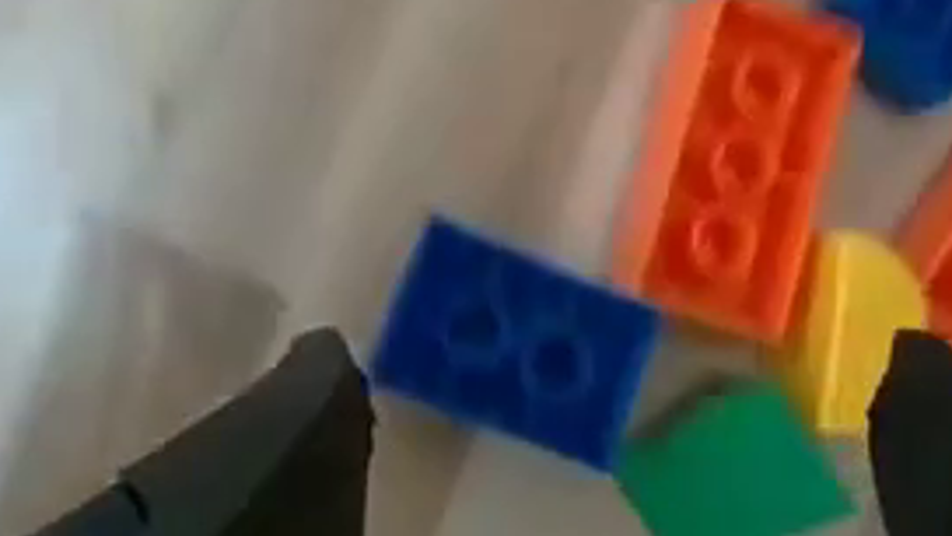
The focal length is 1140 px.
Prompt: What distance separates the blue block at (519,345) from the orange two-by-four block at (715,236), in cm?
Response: around 4 centimeters

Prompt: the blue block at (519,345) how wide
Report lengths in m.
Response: around 0.03 meters

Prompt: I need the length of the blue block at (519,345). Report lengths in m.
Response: around 0.05 meters

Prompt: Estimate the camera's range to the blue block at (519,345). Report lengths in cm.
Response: around 20 centimeters

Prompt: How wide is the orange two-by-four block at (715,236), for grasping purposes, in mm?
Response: around 35 millimeters

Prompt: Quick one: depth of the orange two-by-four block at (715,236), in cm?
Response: around 22 centimeters

